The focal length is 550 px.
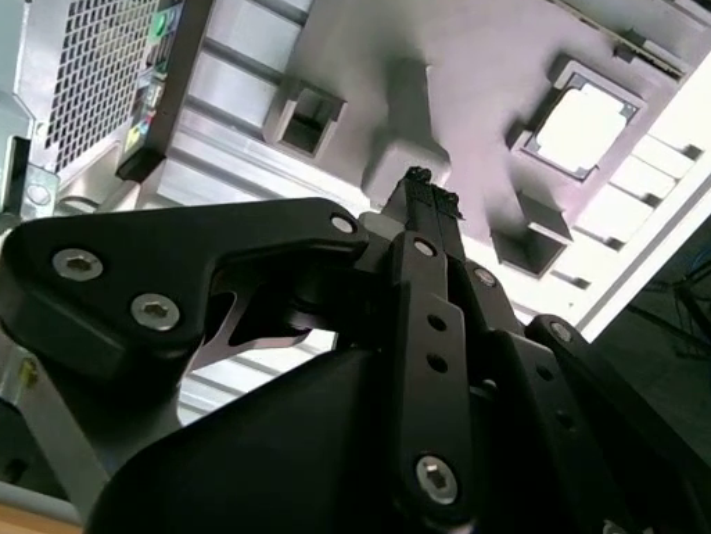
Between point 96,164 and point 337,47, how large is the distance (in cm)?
15.0

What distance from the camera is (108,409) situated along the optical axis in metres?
0.072

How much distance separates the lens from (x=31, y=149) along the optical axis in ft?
0.691

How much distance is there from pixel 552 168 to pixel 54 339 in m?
0.323

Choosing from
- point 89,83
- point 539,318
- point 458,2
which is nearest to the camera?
point 539,318

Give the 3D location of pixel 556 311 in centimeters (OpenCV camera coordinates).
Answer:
(15.8, 3.5, 42.7)

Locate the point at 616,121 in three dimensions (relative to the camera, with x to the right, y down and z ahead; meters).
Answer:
(0.156, -0.087, 0.318)

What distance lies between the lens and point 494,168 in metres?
0.358

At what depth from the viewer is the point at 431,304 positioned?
0.097 m

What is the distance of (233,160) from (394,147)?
194mm

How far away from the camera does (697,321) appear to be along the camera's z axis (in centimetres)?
116.2

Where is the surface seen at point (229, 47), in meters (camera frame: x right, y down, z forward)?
(-0.077, -0.134, 0.333)

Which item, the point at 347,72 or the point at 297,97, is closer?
the point at 297,97

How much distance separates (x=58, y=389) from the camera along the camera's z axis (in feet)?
0.233

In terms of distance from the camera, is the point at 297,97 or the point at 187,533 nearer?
the point at 187,533

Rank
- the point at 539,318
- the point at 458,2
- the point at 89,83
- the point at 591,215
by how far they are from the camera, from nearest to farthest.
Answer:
1. the point at 539,318
2. the point at 89,83
3. the point at 458,2
4. the point at 591,215

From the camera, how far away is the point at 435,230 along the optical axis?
137 mm

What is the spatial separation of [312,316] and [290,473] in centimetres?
4.9

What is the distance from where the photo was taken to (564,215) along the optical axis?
37.4 centimetres

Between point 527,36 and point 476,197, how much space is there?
0.107 metres

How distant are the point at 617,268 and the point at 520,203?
10.4 centimetres

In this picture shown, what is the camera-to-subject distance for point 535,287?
417mm

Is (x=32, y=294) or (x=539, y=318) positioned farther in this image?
(x=539, y=318)
